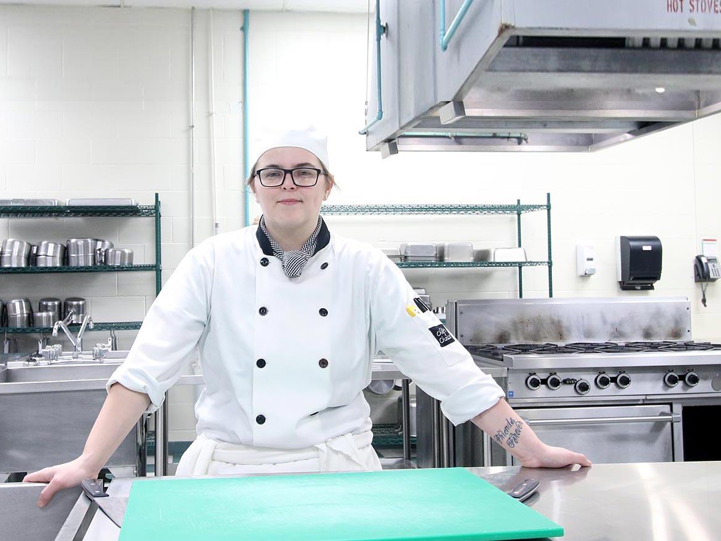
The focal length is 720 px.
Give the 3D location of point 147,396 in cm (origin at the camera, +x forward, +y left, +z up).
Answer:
(147, 45, -26)

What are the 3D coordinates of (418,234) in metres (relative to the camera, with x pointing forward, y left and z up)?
(5.13, -0.40, 0.25)

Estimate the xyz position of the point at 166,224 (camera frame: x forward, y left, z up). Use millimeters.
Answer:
(4807, 1330, 315)

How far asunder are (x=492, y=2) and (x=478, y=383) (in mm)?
767

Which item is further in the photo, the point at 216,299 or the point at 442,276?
the point at 442,276

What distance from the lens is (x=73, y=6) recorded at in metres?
4.71

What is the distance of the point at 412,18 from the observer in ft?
6.22

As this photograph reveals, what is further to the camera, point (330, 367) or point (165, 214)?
point (165, 214)

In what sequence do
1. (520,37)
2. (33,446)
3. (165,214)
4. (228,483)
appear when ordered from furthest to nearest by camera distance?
(165,214), (33,446), (520,37), (228,483)

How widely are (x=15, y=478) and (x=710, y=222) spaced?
4.87m

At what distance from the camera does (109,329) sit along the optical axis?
4.59m

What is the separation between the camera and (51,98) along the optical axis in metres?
4.68

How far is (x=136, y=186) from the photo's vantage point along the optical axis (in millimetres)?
4775

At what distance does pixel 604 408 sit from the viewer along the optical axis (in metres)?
3.47

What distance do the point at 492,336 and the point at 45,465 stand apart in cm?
244

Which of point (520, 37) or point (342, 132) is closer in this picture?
point (520, 37)

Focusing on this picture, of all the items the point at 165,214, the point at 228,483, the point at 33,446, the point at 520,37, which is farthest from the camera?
the point at 165,214

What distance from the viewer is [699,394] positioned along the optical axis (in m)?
3.56

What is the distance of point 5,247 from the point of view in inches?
168

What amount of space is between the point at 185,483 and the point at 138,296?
12.3 ft

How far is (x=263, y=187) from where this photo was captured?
64.2 inches

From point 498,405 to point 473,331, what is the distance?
8.37 feet

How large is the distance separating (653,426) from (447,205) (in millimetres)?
1984
